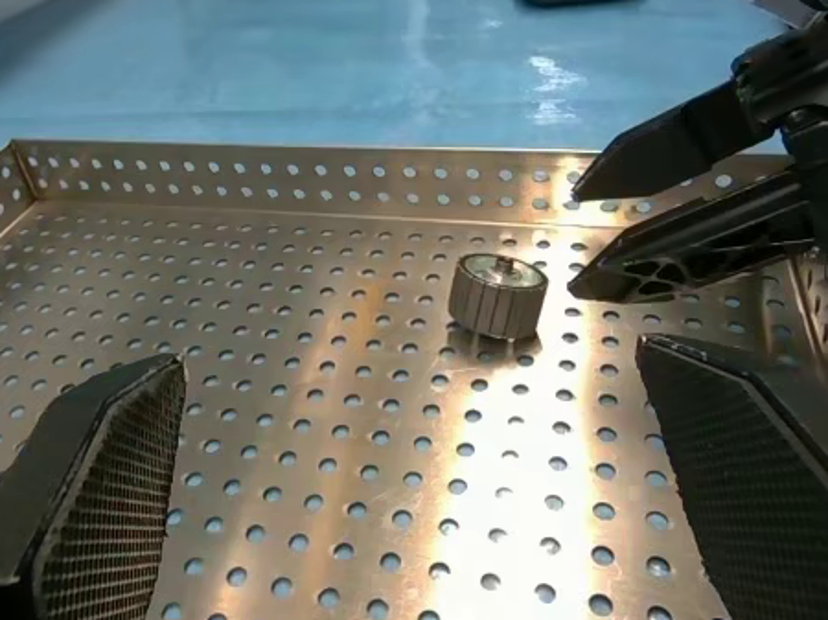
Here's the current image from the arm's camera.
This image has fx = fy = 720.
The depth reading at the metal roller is ten inches.
